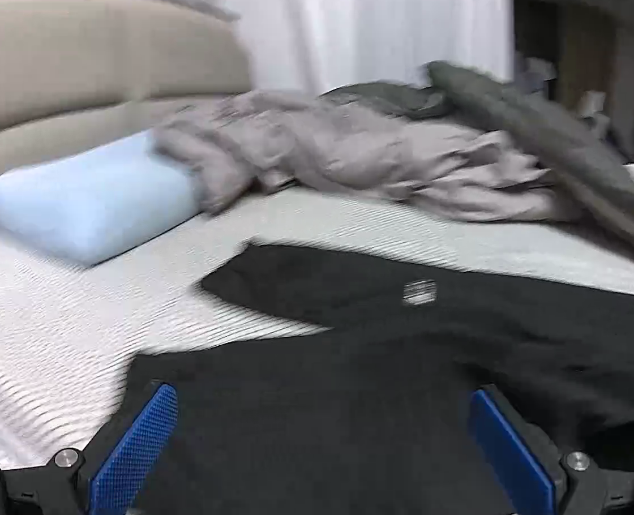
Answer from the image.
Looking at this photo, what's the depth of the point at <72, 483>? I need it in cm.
5.3 cm
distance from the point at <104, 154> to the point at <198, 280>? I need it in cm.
54.7 cm
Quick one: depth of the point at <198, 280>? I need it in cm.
47.1 cm
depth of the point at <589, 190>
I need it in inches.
25.8 in
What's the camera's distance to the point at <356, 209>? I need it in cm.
78.1 cm
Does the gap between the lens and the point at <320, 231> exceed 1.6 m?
no
